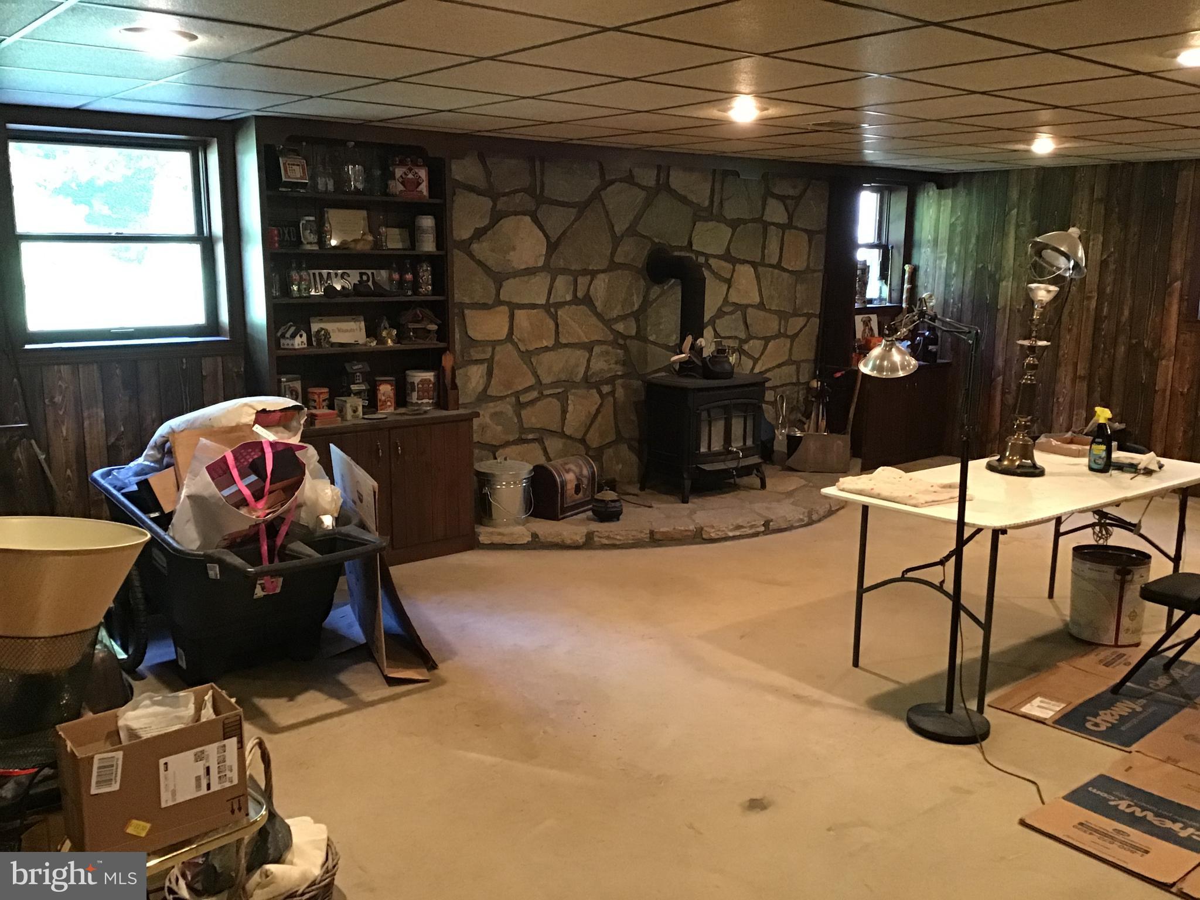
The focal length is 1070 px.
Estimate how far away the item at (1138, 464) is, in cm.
451.4
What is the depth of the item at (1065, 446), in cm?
491.9
